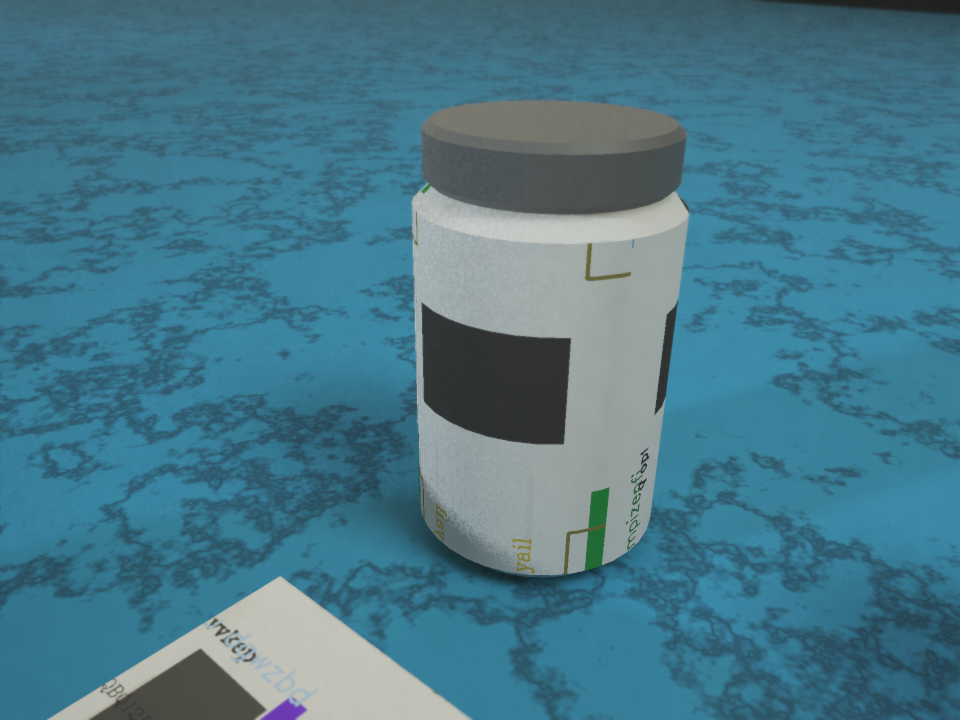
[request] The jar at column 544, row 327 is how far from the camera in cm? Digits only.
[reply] 17.7
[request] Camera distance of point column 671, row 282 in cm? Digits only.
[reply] 18.8
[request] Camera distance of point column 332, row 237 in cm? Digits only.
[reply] 48.5
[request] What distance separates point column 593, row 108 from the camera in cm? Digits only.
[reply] 20.5
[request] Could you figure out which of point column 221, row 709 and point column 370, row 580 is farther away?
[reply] point column 370, row 580
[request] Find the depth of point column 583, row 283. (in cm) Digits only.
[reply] 17.3
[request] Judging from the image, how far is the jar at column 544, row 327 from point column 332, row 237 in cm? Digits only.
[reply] 33.2
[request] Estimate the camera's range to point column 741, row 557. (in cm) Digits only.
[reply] 22.4
